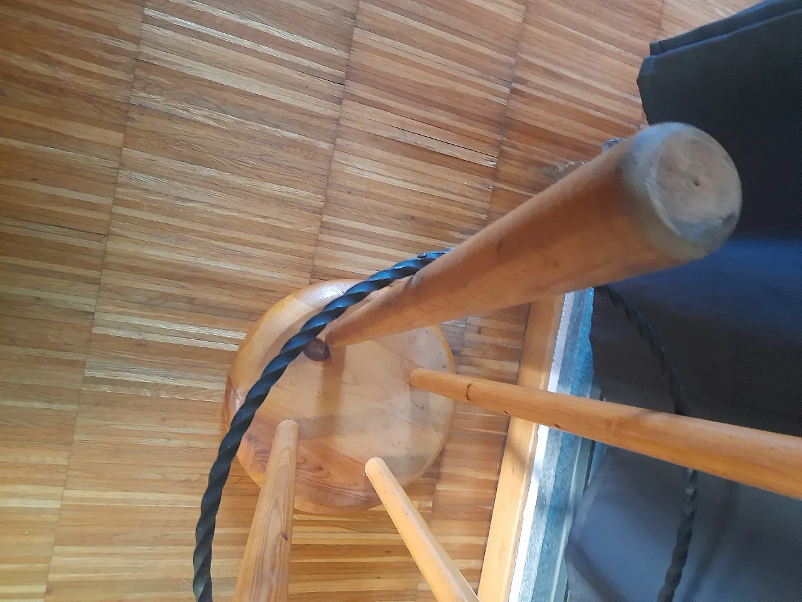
If I'm looking through this camera, how far away is the cut end of wooden pole, in centimeters? Leave out the unit.
18.7
If I'm looking through this camera, how far away is the round wooden stool seat, in centimeters? Leave out the unit.
71.9
If I'm looking through this camera, how far away is pixel (98, 190), in centimeters? Leave out the unit.
75.0
